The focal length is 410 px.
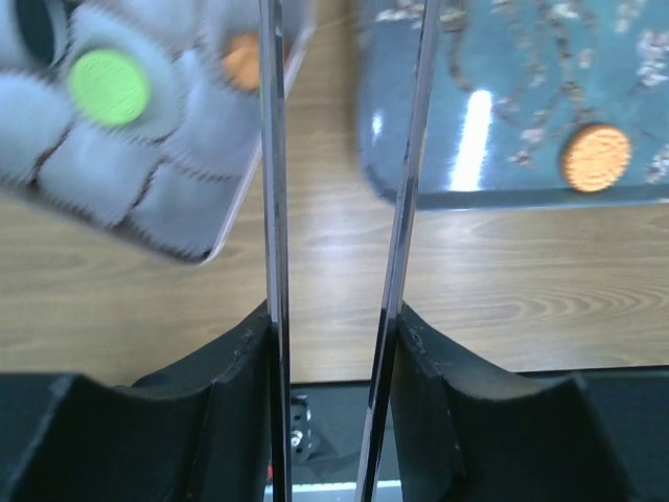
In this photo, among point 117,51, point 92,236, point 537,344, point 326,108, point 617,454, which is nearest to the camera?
point 617,454

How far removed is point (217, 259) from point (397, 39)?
0.209m

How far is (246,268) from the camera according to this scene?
0.330 m

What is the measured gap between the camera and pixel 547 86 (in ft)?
0.944

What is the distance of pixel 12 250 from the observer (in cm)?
31.2

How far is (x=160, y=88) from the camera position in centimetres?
25.6

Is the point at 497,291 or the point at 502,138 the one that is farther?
the point at 497,291

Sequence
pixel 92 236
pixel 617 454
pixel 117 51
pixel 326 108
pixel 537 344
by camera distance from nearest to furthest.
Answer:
1. pixel 617 454
2. pixel 117 51
3. pixel 326 108
4. pixel 92 236
5. pixel 537 344

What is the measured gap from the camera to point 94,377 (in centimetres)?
35.8

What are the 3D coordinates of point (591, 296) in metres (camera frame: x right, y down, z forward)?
(0.225, 0.038, 0.360)

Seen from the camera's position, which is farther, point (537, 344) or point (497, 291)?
point (537, 344)

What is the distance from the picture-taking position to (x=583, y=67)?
285 mm

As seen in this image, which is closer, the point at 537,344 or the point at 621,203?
the point at 621,203

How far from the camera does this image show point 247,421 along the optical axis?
9.2cm

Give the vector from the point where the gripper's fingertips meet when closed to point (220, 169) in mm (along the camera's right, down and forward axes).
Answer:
(-79, -75, 129)

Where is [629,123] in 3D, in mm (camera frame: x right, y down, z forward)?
(218, -97, 302)

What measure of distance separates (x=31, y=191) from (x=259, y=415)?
257 millimetres

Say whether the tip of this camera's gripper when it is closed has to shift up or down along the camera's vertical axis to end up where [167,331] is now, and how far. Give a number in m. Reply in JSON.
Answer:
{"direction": "down", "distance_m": 0.048}

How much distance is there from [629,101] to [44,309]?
0.482m

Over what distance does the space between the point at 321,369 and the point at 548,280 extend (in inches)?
8.43

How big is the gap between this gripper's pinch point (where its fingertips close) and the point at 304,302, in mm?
198

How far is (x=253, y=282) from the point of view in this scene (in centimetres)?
33.5

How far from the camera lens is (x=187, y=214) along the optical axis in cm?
28.4

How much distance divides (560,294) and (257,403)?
0.336 m

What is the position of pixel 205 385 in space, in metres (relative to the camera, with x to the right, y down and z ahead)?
(-0.022, 0.022, 0.069)

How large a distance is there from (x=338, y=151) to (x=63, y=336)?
0.277 metres

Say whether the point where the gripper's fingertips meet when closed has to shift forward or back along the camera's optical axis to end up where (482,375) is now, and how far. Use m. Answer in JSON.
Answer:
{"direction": "back", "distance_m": 0.073}
